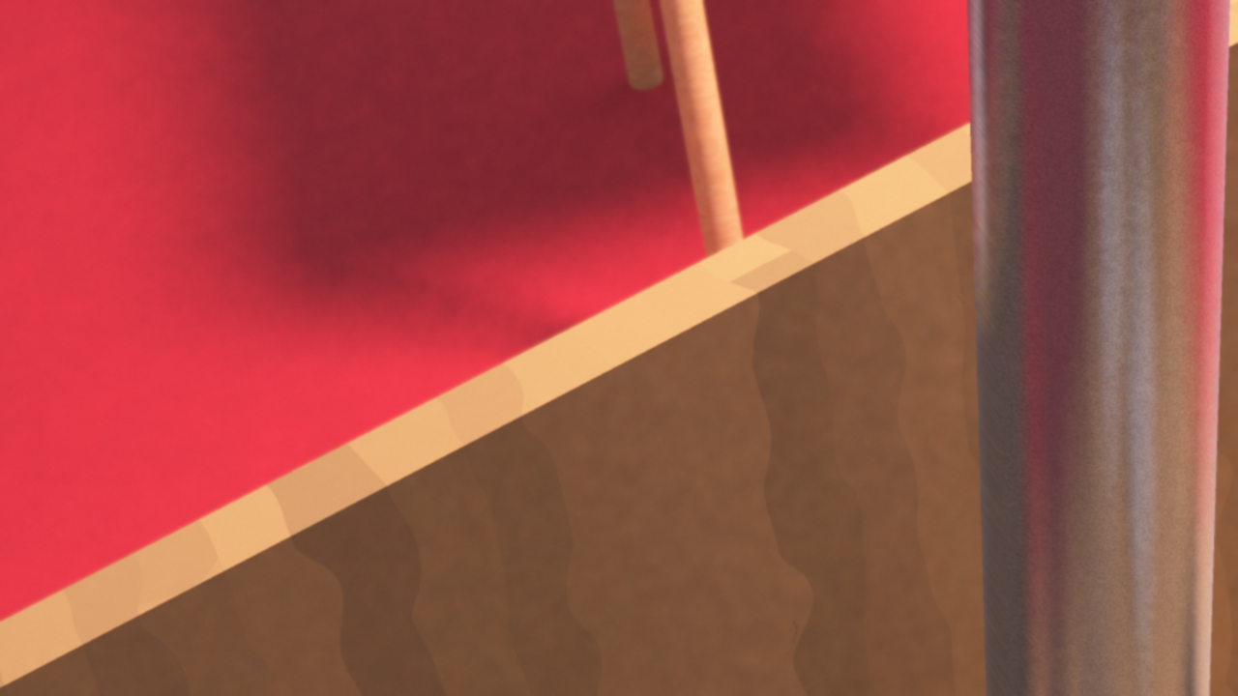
At what distance from the camera does the spot at x=278, y=205 appear (m)?
~2.72 m

In terms of depth, which comes first from the camera: the spot at x=497, y=208 or the spot at x=1026, y=161?
the spot at x=1026, y=161

distance camera the spot at x=1135, y=486
In m, please.
~0.67 m

For this image, determine the depth of the spot at x=957, y=96. In m, please.
~2.68 m

is the spot at x=149, y=67 behind the spot at x=1201, y=618 depth-wise
True or false?
true

